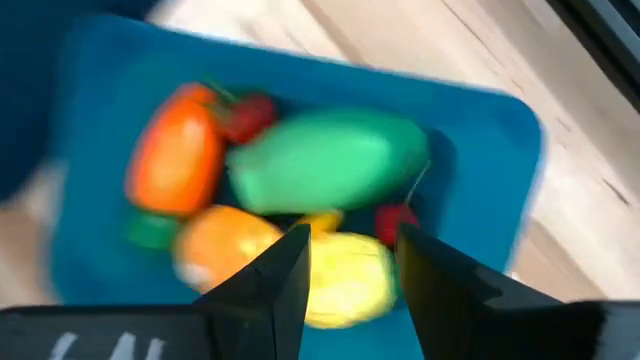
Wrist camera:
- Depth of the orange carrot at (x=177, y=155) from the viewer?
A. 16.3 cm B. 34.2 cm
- A.
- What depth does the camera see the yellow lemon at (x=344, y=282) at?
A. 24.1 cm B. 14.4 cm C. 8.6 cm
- B.
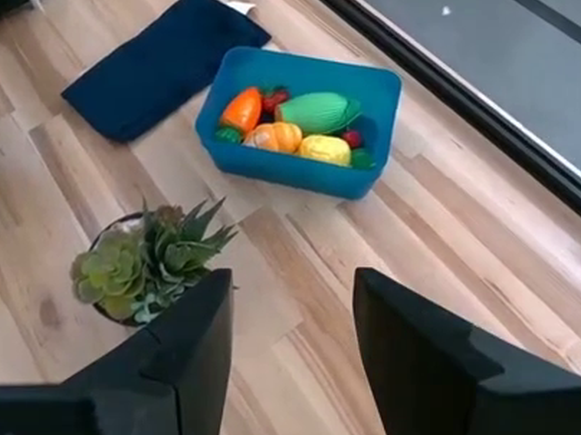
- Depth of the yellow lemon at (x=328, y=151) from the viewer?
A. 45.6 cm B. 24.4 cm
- A.
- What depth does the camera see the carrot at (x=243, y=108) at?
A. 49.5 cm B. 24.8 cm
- A.
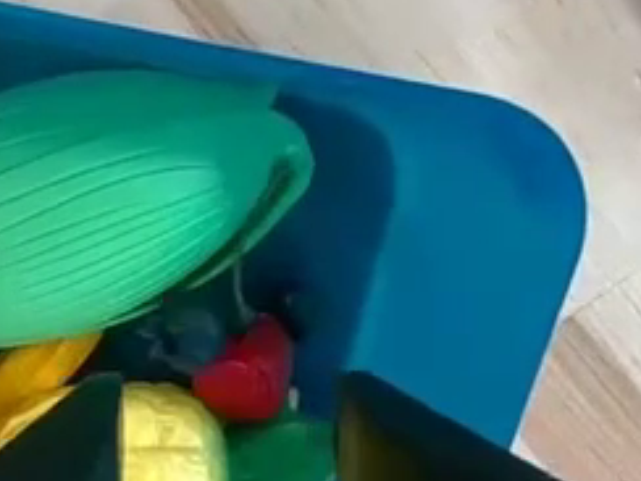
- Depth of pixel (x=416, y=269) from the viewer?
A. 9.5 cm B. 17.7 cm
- B.
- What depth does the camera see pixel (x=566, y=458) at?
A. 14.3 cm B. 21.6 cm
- B.
